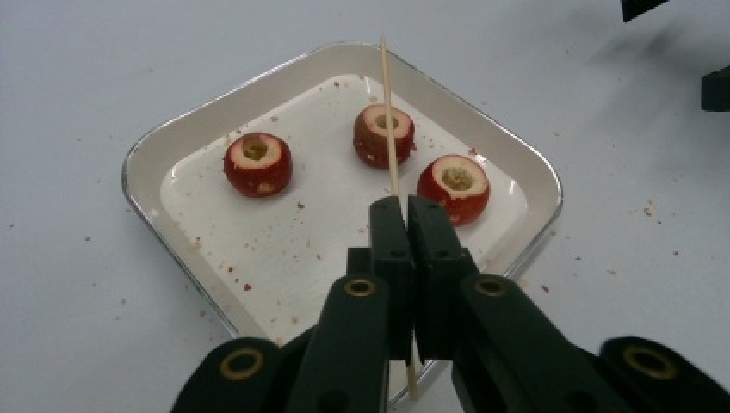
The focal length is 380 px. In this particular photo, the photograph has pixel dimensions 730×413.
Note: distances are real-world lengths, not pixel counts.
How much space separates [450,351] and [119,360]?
12.0 cm

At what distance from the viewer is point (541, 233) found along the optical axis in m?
0.151

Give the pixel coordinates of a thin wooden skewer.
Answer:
(388, 121)

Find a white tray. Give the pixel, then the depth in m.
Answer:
[142, 159], 0.160 m

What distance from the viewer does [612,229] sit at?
0.178m

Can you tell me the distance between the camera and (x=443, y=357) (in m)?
0.076

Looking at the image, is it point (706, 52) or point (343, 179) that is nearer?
point (343, 179)

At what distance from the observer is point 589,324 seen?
0.151 metres

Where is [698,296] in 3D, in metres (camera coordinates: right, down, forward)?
(0.145, 0.039, 0.162)

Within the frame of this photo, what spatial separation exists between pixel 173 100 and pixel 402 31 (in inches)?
6.08

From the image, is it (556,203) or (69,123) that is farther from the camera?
(69,123)

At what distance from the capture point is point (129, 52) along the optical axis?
0.220m

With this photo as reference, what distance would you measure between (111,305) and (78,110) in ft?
0.375

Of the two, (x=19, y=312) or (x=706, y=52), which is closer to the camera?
(x=19, y=312)

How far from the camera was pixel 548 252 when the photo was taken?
16.9 centimetres

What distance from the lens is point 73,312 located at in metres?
0.138

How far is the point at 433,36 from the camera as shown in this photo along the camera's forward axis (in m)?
0.257

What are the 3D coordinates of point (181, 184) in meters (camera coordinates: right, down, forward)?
(-0.084, -0.010, 0.169)
